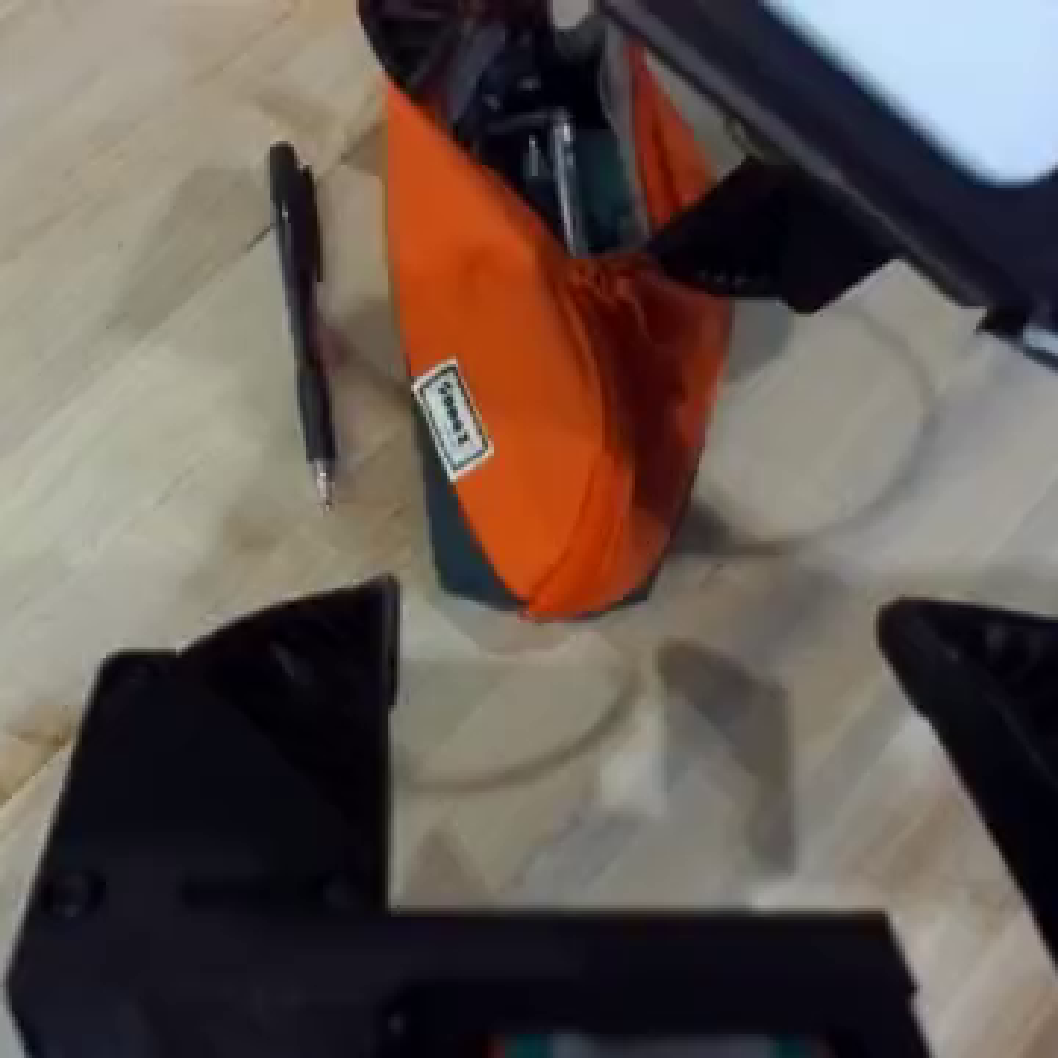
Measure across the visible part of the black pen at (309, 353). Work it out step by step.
Physical size ≈ 14.1 cm
Opposite edges: (288, 144), (325, 507)
Size in the image = sqrt((325 - 288)^2 + (507 - 144)^2) = 365 px
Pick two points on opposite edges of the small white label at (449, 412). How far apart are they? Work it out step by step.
Physical size ≈ 3.6 cm
Opposite edges: (431, 371), (473, 468)
Size in the image = sqrt((473 - 431)^2 + (468 - 371)^2) = 106 px
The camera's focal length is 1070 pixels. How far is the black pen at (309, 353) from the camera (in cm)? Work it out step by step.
Depth = focal length * physical size / size in the image = 1070 * 14.1 / 365 = 41.3 cm
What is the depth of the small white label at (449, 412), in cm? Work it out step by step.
Depth = focal length * physical size / size in the image = 1070 * 3.6 / 106 = 36.3 cm
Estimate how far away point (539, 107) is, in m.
0.374
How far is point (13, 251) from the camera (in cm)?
40.2
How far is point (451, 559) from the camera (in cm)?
36.8
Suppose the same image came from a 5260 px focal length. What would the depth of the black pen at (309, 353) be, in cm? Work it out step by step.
Depth = focal length * physical size / size in the image = 5260 * 14.1 / 365 = 203.2 cm
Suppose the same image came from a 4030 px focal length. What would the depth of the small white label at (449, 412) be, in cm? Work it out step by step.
Depth = focal length * physical size / size in the image = 4030 * 3.6 / 106 = 136.9 cm
